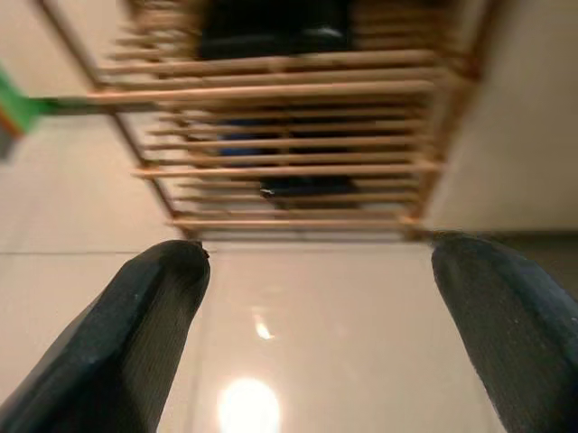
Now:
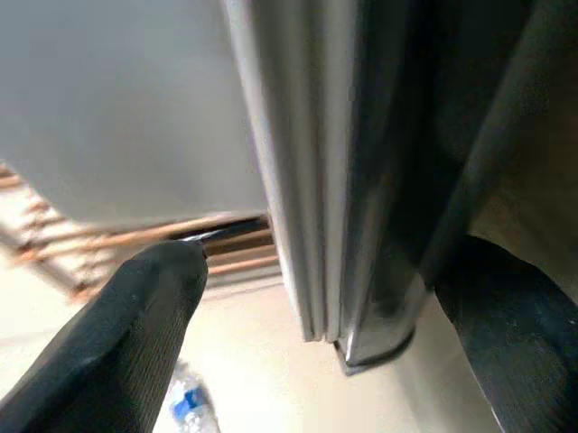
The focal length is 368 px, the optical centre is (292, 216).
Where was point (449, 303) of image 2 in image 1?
on the gripper
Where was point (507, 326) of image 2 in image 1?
on the gripper
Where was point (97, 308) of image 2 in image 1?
on the gripper
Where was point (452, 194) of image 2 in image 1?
out of view
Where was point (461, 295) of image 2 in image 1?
on the gripper
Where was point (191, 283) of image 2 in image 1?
on the gripper
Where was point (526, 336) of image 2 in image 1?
on the gripper
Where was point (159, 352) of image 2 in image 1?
on the gripper
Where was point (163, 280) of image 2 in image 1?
on the gripper
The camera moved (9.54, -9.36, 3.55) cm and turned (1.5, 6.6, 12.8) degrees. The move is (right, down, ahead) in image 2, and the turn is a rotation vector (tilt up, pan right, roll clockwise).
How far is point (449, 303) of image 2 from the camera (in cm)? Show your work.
Same point in image 1: it moves with the camera, so can't triangulate
Estimated depth ≈ 9.3 cm
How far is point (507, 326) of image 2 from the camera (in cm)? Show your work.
Same point in image 1: it moves with the camera, so can't triangulate
Estimated depth ≈ 6.9 cm
